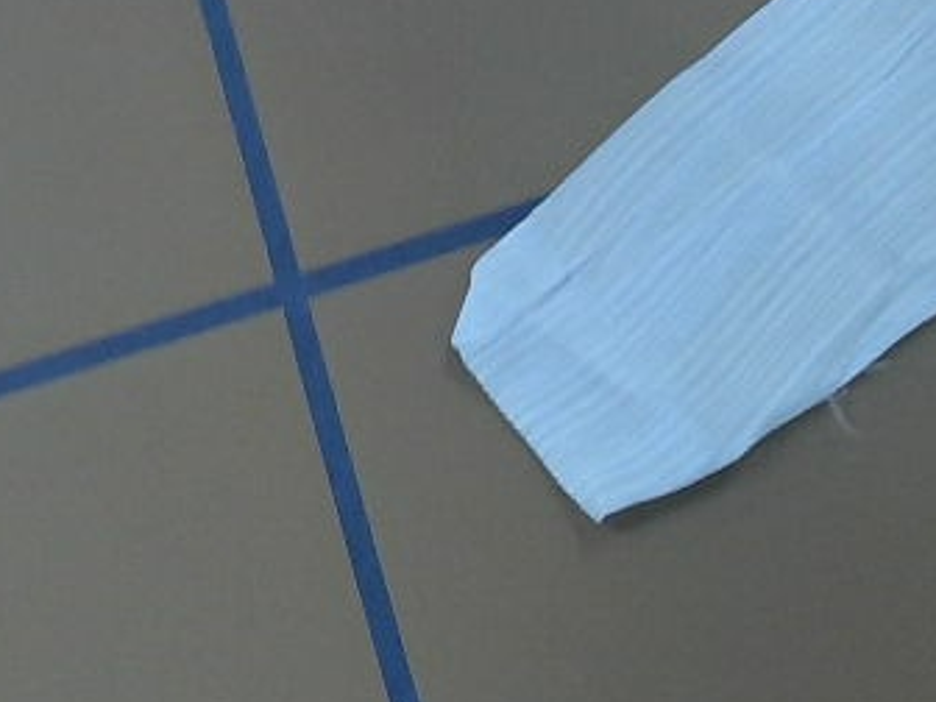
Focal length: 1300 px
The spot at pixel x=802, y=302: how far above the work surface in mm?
0
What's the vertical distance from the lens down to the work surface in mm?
461
